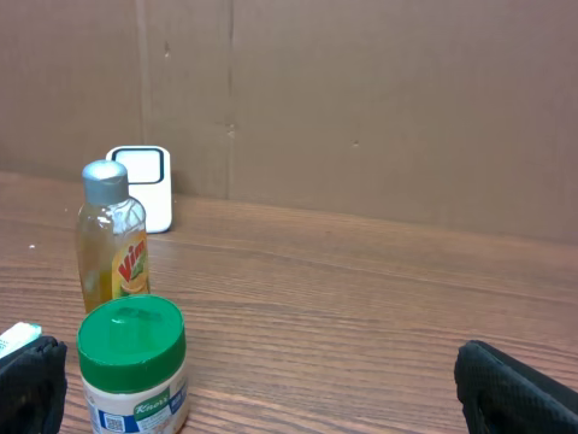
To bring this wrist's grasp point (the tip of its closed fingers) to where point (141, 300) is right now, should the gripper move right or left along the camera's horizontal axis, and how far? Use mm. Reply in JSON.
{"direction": "left", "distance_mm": 98}

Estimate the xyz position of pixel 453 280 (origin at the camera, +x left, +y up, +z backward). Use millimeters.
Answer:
(-198, -77, -482)

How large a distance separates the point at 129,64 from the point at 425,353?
558 millimetres

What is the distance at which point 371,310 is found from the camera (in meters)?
0.414

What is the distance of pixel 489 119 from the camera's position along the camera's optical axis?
21.32 inches

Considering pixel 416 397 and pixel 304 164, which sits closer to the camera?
pixel 416 397

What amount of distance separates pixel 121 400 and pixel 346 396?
0.173 metres

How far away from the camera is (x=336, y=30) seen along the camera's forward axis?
52.2 cm

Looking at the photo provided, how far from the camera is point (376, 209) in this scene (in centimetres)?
61.9

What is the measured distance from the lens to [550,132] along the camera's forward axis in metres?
0.536

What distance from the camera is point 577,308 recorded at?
0.450 meters

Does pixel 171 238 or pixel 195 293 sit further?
pixel 171 238

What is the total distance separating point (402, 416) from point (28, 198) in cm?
60.7

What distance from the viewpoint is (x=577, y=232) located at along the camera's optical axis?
1.933 feet

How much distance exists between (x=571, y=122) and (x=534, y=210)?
129 mm

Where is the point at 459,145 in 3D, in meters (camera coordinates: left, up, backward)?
(-0.240, 0.101, -0.561)

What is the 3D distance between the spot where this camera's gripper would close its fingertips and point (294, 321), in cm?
30.2

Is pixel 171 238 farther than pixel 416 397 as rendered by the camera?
Yes

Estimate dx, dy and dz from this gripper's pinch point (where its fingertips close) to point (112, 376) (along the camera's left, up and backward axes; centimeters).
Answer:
(9.6, -5.7, -12.4)

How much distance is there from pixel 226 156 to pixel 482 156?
37.6cm

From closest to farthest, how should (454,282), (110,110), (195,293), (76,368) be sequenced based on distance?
(76,368) → (195,293) → (454,282) → (110,110)

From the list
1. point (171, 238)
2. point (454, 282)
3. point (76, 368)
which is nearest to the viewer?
point (76, 368)

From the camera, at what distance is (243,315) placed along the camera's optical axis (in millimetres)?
390

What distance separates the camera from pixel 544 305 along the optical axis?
44.9cm

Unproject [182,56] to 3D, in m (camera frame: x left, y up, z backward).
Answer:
(0.157, 0.236, -0.563)

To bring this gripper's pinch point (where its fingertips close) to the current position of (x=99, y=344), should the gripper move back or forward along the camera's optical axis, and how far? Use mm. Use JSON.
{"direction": "forward", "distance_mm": 134}

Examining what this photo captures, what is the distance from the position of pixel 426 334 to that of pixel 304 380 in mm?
140
